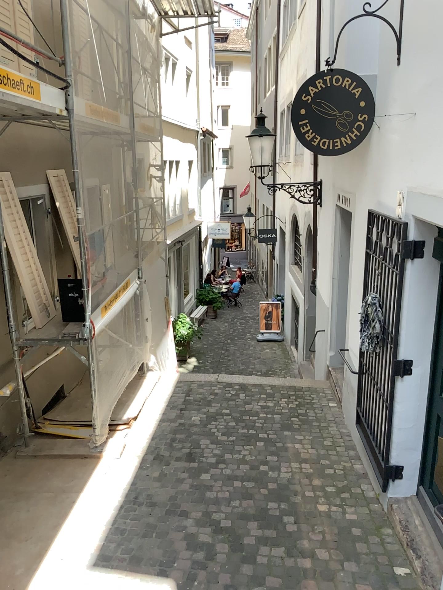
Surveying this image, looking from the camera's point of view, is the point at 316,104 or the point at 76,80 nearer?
the point at 316,104

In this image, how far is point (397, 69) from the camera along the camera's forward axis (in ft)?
11.1

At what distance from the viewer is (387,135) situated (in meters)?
3.85

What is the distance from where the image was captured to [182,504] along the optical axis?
3908 millimetres

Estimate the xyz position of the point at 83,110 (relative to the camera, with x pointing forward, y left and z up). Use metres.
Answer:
(4.38, 1.24, 1.63)

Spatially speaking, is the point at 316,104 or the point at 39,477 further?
the point at 39,477

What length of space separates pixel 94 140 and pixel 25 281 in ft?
4.93

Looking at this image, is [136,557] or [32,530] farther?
[32,530]

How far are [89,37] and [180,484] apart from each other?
159 inches

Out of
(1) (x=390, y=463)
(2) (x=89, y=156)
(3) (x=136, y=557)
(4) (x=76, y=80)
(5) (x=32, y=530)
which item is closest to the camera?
(3) (x=136, y=557)

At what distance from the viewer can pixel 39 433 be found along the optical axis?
16.3ft

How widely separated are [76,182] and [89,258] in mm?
717

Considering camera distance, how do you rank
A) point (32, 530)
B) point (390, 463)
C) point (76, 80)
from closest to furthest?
point (32, 530)
point (390, 463)
point (76, 80)

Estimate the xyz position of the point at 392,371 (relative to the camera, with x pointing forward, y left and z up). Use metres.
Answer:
(3.56, -1.22, -0.56)

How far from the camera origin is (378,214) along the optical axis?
4.10m

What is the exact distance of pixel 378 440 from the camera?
13.2ft

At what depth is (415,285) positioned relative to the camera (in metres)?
3.32

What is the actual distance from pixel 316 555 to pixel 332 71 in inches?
133

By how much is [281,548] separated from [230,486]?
36.0 inches

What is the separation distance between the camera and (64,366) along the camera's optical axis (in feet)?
16.0

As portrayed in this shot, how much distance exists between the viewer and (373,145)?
4.16 m

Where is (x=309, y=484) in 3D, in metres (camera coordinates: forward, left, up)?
(4.24, -0.75, -1.64)

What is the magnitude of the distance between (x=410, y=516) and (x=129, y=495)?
2.17 metres
